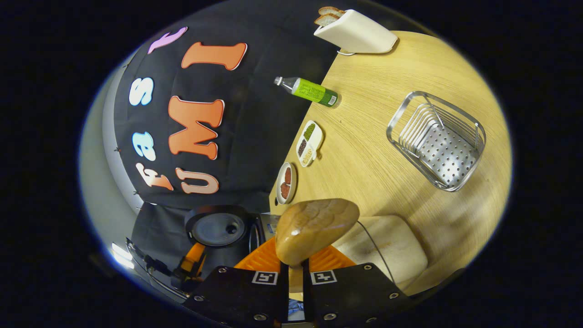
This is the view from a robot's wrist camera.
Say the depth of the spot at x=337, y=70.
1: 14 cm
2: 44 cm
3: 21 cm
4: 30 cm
2
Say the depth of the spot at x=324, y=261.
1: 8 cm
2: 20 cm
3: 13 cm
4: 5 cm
1
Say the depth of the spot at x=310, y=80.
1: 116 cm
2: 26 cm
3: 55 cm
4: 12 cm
3
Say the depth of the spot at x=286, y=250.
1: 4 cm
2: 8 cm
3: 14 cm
2
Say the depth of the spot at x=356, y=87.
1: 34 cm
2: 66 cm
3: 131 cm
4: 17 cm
1
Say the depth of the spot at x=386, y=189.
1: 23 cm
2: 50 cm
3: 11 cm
1
